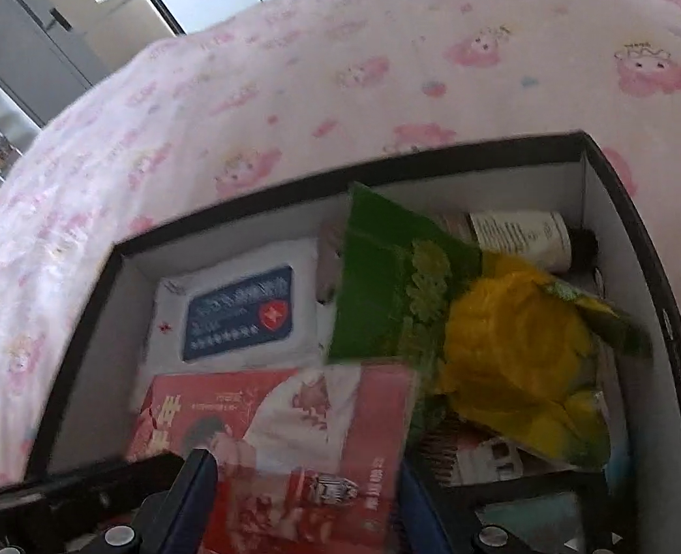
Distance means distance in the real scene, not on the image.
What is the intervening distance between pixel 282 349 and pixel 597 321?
138mm

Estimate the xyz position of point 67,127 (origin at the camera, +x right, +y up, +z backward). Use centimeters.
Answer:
(-73.4, 46.1, -89.1)

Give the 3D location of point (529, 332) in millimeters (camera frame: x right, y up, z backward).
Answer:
(64, -16, -126)

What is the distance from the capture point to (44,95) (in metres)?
1.932

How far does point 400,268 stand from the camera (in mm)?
167

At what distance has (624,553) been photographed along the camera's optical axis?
98mm

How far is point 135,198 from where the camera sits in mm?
463

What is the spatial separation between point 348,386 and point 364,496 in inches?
1.44

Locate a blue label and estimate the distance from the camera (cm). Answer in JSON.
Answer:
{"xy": [244, 305], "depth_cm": 21.1}

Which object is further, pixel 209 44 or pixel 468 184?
pixel 209 44

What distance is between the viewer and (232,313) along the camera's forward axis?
0.211m

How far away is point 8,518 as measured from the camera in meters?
0.063

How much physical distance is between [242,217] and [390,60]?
33.3cm

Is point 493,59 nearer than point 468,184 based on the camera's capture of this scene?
No

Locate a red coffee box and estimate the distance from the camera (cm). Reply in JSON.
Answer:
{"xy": [302, 481], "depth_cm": 11.1}

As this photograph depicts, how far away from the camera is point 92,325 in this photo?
0.729 feet

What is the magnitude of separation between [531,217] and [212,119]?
466mm

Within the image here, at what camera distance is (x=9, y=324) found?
431mm

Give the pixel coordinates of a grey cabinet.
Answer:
(9,31)

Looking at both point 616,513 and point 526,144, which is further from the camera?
point 526,144

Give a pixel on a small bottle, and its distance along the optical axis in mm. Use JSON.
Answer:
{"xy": [524, 240], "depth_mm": 176}
